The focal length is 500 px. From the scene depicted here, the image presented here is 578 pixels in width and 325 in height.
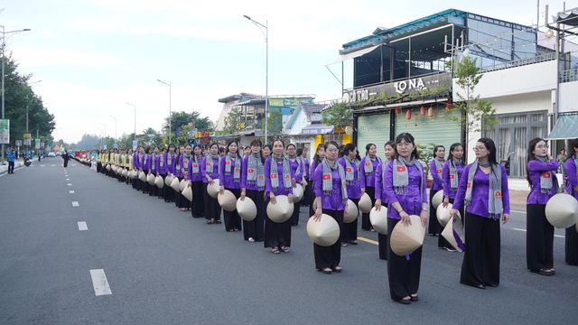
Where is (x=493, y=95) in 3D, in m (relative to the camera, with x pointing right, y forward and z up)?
(8.90, 21.88, 2.93)

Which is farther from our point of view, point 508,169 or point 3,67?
point 3,67

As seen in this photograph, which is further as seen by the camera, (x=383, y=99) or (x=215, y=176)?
(x=383, y=99)

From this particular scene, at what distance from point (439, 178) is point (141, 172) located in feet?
44.9

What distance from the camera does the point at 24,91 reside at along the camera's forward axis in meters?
58.3

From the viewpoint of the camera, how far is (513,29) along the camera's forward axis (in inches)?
1019

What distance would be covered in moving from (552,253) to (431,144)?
18540mm

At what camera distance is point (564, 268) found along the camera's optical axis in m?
7.25

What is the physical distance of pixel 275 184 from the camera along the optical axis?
8164mm

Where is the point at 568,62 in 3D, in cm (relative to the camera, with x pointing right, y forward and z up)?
(1071, 1927, 382)

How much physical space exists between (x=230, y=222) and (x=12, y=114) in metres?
52.5

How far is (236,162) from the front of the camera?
10391 mm

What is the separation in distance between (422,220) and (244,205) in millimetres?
4072

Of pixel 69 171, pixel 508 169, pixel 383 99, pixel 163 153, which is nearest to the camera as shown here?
pixel 163 153

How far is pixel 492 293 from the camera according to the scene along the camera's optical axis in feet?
19.1

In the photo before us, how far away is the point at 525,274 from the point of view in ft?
22.3

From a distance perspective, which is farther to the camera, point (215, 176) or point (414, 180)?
point (215, 176)

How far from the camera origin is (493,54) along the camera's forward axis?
968 inches

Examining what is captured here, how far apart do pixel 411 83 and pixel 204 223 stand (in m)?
18.2

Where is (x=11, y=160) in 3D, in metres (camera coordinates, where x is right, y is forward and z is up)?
(-18.49, 33.47, 0.15)

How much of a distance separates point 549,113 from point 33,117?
78392mm

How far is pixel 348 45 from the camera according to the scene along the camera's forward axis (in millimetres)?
31766

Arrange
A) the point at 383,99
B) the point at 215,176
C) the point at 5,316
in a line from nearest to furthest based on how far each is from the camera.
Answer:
1. the point at 5,316
2. the point at 215,176
3. the point at 383,99
